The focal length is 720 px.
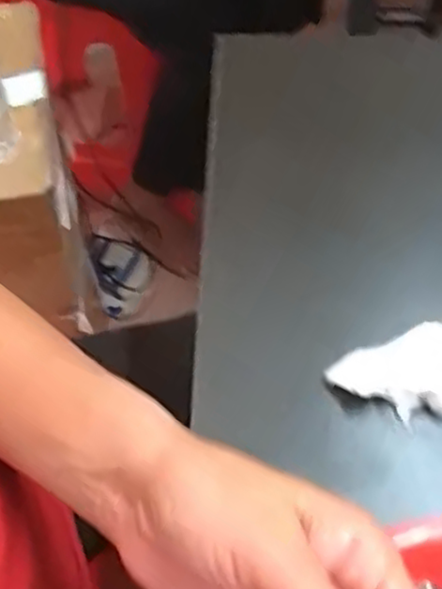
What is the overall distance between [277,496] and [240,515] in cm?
1.5

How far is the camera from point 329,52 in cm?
69.0

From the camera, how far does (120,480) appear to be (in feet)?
0.843

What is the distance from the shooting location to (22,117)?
86.8cm

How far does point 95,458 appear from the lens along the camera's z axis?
10.62 inches

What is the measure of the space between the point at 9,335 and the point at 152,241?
972mm

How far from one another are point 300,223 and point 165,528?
0.639 meters

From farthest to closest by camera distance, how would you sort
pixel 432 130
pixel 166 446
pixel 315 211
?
pixel 315 211, pixel 432 130, pixel 166 446

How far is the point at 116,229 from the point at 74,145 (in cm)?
18.2

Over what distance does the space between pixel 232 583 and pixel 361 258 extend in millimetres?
639

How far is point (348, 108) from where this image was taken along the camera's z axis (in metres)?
0.719

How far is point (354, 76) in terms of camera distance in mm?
690

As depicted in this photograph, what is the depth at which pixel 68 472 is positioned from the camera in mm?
277

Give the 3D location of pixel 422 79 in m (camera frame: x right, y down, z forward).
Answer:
(0.168, -0.176, 0.637)

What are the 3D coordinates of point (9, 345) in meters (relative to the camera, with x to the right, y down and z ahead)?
(-0.098, 0.024, 0.331)

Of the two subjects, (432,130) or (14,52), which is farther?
(14,52)

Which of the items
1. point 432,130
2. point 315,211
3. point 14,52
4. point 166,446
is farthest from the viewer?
point 14,52

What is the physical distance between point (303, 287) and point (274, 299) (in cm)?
4.2

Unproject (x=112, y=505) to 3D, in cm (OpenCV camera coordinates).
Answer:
(-4.0, 7.8, 25.7)

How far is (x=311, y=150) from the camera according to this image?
0.781 m

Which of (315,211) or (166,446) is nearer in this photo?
(166,446)

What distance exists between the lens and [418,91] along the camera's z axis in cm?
64.9

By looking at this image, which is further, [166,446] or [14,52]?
[14,52]
